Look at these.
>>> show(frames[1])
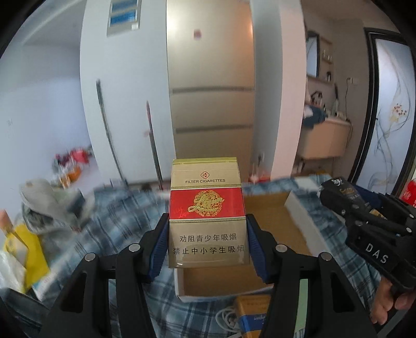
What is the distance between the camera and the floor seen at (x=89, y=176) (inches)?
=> 75.0
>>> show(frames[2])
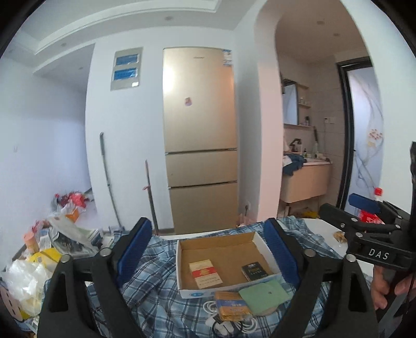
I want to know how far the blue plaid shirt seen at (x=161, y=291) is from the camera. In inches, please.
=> 11.3
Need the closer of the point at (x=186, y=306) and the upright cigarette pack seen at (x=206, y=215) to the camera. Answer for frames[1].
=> upright cigarette pack seen at (x=206, y=215)
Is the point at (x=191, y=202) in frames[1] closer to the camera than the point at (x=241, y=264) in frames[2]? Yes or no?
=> Yes
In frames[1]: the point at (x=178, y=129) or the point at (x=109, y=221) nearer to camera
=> point at (x=109, y=221)
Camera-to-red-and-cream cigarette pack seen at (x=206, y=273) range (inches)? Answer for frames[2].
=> 12.9
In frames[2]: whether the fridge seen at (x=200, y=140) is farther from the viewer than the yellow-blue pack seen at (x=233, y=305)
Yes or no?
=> Yes
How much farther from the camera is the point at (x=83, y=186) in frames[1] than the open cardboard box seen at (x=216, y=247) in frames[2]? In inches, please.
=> 48.9
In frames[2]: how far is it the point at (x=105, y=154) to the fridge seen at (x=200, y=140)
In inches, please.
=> 42.5
